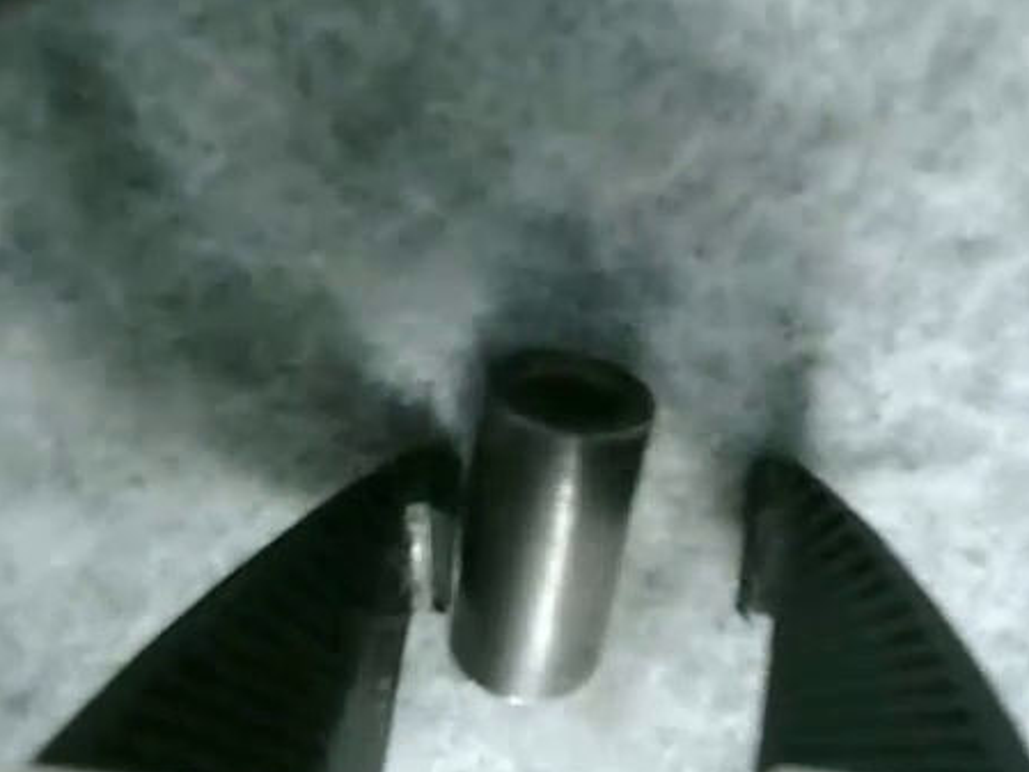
The breadth of the steel sleeve is about 1.8 centimetres.
The span of the steel sleeve along its longest direction is 3.8 centimetres.
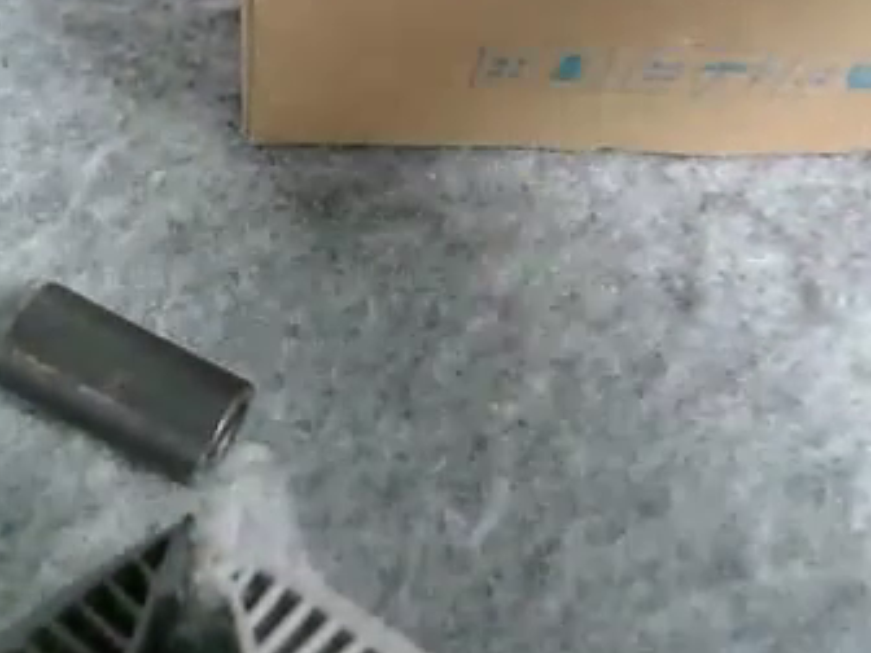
The breadth of the loose sleeve is about 1.7 centimetres.
The span of the loose sleeve along its longest direction is 3.5 centimetres.
